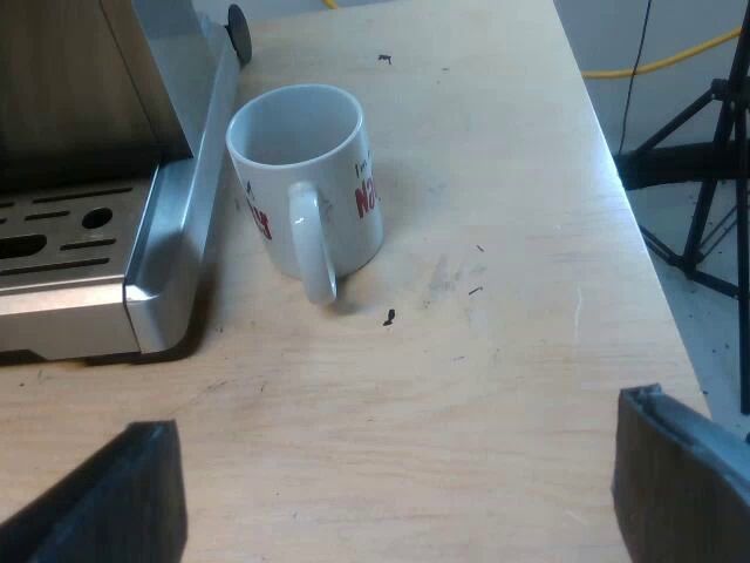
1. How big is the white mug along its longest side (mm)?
123
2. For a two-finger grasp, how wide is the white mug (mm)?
76
